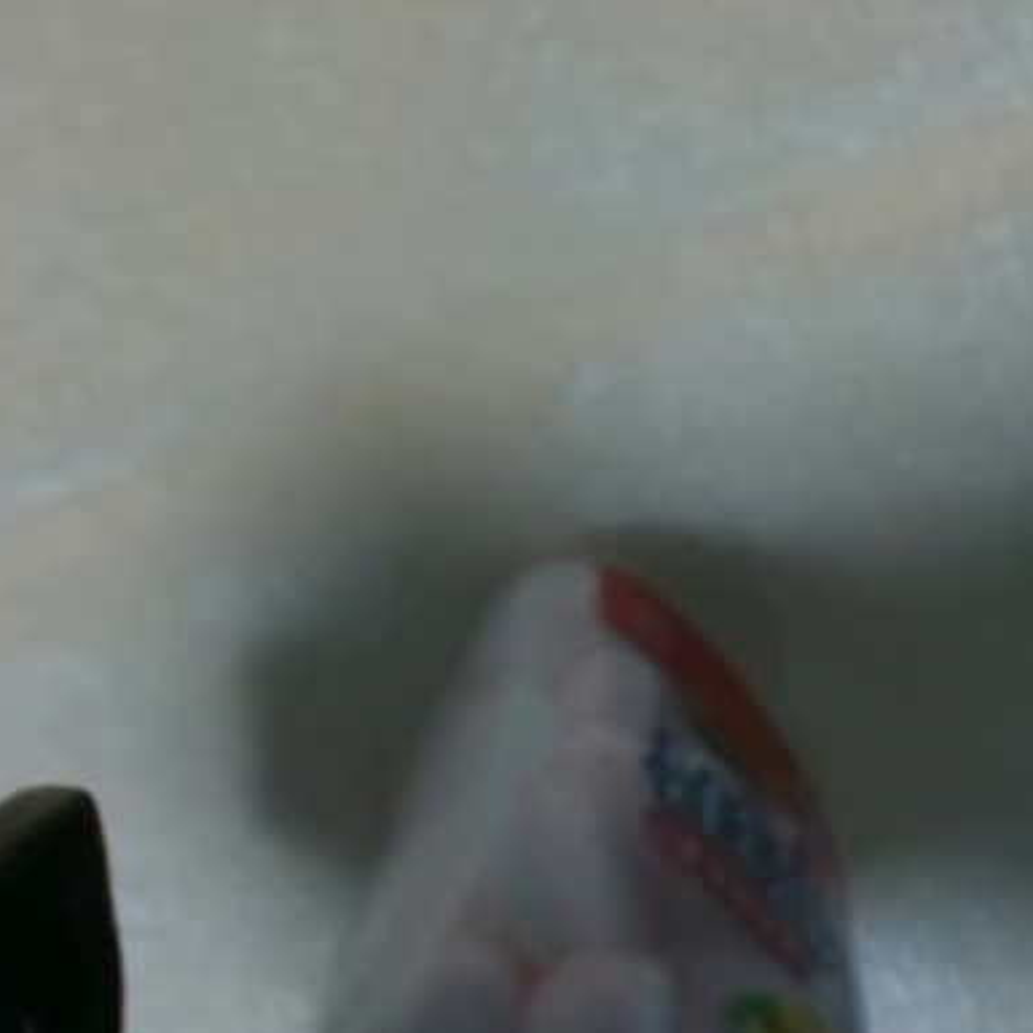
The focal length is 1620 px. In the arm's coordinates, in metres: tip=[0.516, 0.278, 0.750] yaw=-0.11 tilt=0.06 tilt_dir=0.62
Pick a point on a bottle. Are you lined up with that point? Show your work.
Bottle: pixel (607, 921)
Where the gripper would land: (762, 896)
Offset right in the image ≈ -0.011 m
Offset up in the image ≈ 0.008 m
Image right, in the arm's axes = (cos(yaw), sin(yaw)) = (cos(-0.11), sin(-0.11)) = (0.994, -0.110)
Image up, in the arm's axes = (-sin(yaw), cos(yaw)) = (0.110, 0.994)
Move = offset right * image right + offset up * image up = -0.011 * (0.994, -0.110) + 0.008 * (0.110, 0.994) = (-0.010, 0.009) m
New position = tip + move = (0.516, 0.278) + (-0.010, 0.009) = (0.506, 0.287) m
Length of the move = sqrt((-0.010)^2 + 0.009^2) = 0.013 m
Lined up (within 0.02 m)? 0.013 < 0.02, so yes
